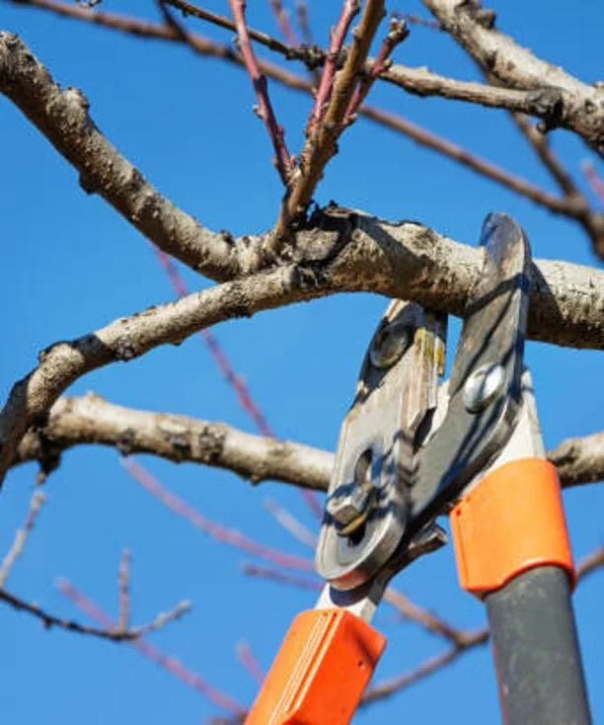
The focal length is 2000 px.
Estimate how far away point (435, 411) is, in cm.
76.6
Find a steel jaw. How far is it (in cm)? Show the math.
Position in the image: (381, 446)
Edge pixels: (343, 589), (416, 304)
Size in the image = √((416 - 343)² + (589 - 304)²) = 294 px
Real size ≈ 11.2 cm
Distance = focal length × real size / size in the image = 2000 × 11.2 / 294 = 76.2 cm
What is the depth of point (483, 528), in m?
0.693
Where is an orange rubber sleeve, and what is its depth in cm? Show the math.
Position in the image: (510, 526)
Edge pixels: (465, 589), (553, 466)
Size in the image = √((553 - 465)² + (589 - 466)²) = 151 px
Real size ≈ 5.2 cm
Distance = focal length × real size / size in the image = 2000 × 5.2 / 151 = 68.9 cm
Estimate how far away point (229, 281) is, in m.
0.753
